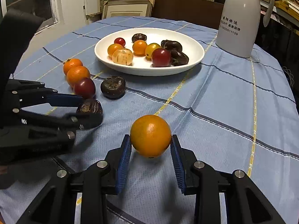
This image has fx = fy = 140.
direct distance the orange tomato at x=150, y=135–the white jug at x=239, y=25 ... 0.420 m
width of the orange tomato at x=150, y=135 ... 0.034 m
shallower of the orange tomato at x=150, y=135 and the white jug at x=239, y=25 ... the orange tomato
